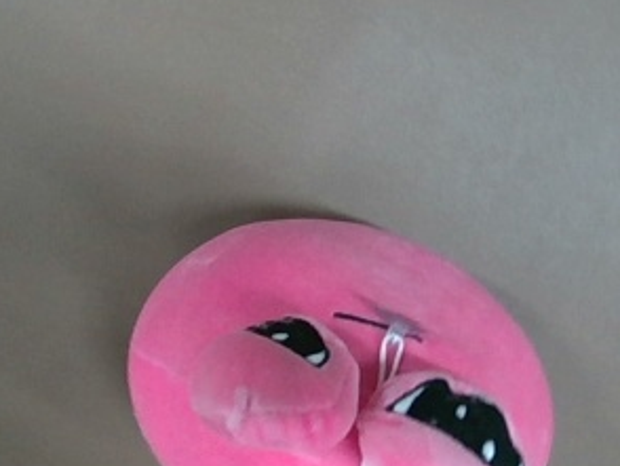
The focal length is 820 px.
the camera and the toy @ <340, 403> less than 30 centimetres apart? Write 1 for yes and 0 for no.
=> 1
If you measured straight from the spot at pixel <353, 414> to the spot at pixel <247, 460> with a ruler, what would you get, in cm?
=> My estimate is 5.2 centimetres.
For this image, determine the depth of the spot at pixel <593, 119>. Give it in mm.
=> The spot at pixel <593, 119> sits about 395 millimetres away.
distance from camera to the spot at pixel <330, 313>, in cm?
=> About 29.6 centimetres.
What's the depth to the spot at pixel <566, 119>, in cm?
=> The spot at pixel <566, 119> sits about 39.6 centimetres away.
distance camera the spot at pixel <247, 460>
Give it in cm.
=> Maybe 28.1 centimetres.
